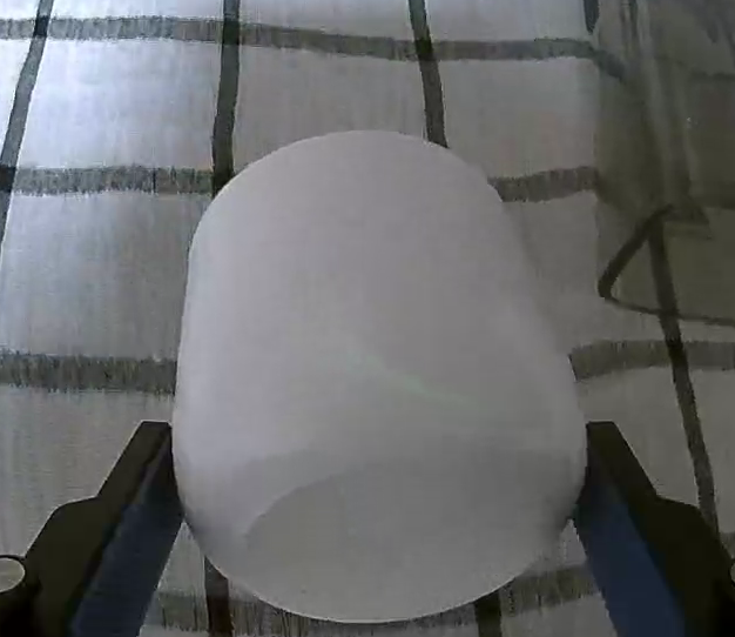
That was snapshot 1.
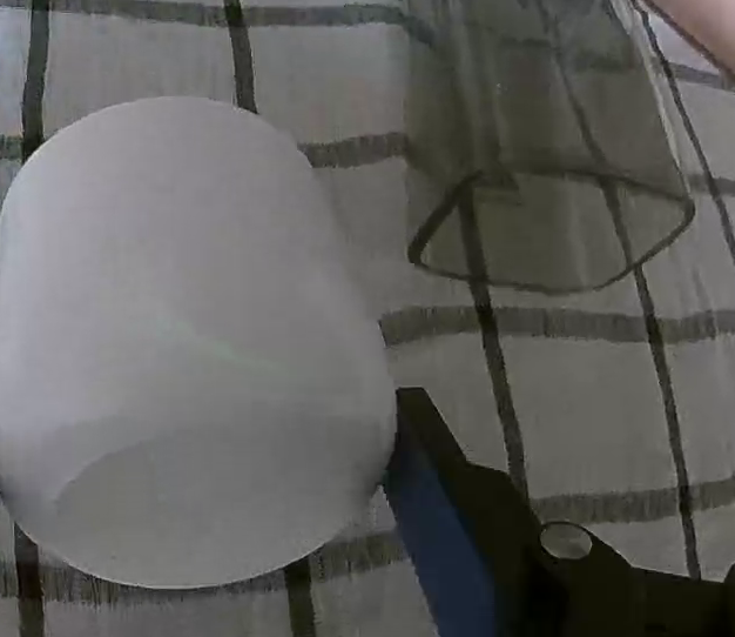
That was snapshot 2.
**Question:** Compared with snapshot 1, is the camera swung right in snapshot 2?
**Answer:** Yes.

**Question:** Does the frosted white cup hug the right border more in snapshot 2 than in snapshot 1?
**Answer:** No.

